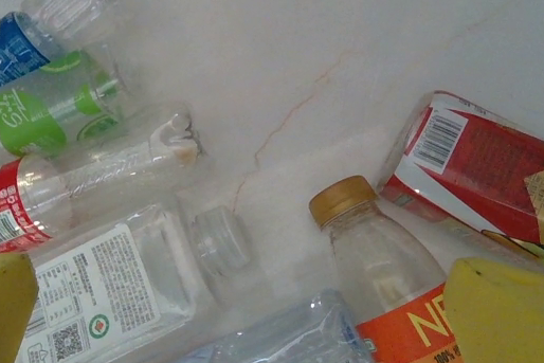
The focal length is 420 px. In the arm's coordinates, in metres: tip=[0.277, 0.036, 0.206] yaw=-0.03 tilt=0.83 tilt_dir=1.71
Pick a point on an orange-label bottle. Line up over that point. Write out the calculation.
Orange-label bottle: at (411, 343)
Where the gripper would land: (289, 277)
Offset right in the image ~ 0.062 m
Offset up in the image ~ -0.030 m
Image right, in the arm's axes = (cos(yaw), sin(yaw)) = (cos(-0.03), sin(-0.03)) = (1.000, -0.030)
Image up, in the arm's axes = (-sin(yaw), cos(yaw)) = (0.030, 1.000)
Move = offset right * image right + offset up * image up = 0.062 * (1.000, -0.030) + (-0.030) * (0.030, 1.000) = (0.061, -0.032) m
Target = tip + move = (0.277, 0.036) + (0.061, -0.032) = (0.338, 0.004) m
Length of the move = sqrt(0.061**2 + (-0.032)**2) = 0.069 m
Already lined up (within 0.02 m)? 0.069 >= 0.02, so no
